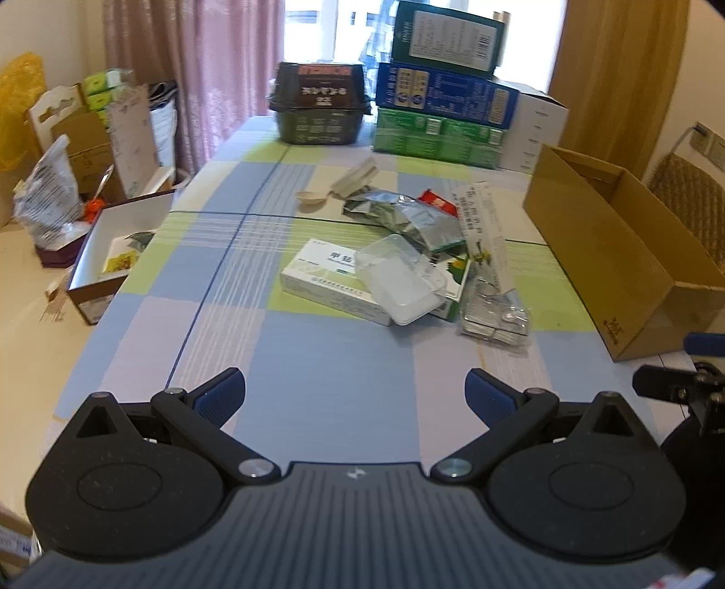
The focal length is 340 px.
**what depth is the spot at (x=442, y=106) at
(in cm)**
56.0 cm

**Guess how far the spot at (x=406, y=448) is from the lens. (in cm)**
24.5 cm

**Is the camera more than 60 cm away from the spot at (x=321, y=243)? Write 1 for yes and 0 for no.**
0

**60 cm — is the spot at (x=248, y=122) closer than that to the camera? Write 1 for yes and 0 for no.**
0

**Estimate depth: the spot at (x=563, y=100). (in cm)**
67.3 cm

